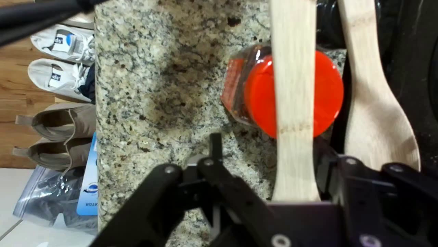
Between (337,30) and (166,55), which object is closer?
(337,30)

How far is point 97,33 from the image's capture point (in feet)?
0.87

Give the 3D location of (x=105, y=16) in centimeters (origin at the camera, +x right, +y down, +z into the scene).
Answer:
(-11.9, -11.2, 26.1)

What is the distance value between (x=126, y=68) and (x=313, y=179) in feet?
0.73

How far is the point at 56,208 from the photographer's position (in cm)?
61.0

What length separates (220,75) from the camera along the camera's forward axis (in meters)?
0.28

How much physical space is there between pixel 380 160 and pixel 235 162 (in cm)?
15.5

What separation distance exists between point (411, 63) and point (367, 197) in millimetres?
219

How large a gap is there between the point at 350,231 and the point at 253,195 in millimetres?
32

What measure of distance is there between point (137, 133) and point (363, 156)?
0.23 m

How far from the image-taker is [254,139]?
11.96 inches

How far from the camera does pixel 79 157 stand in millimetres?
606

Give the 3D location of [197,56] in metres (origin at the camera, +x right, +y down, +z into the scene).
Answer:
(-0.026, -0.075, 0.277)

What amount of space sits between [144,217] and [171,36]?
225mm

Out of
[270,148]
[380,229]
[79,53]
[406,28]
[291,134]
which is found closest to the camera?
[380,229]

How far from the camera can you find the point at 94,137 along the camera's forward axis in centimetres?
62.2

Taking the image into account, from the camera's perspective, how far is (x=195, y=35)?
272mm

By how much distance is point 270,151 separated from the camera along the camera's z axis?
30.9 centimetres

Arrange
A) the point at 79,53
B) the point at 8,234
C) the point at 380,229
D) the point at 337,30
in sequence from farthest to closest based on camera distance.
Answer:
the point at 8,234
the point at 79,53
the point at 337,30
the point at 380,229

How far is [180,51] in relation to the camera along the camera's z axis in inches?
10.79

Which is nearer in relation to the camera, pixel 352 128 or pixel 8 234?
pixel 352 128

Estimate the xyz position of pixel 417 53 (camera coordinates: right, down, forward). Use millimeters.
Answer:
(189, -68, 242)

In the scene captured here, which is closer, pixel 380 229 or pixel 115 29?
pixel 380 229
